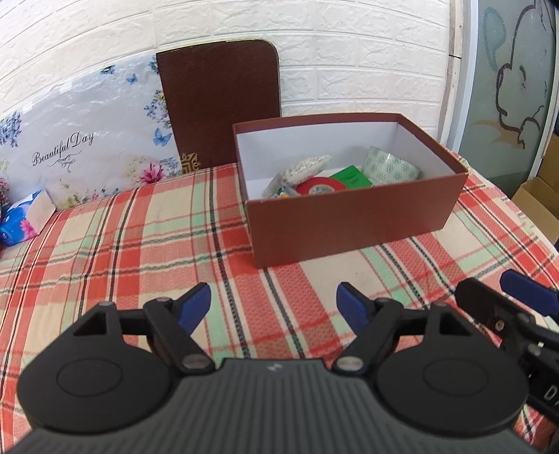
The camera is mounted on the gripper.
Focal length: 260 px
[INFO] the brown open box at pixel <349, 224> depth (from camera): 0.272m
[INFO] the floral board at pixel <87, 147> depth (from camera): 0.389m
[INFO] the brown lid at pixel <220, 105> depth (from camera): 0.425m
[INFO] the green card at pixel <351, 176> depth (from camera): 0.366m
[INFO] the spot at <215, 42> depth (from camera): 0.355m
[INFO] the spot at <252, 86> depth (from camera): 0.418m
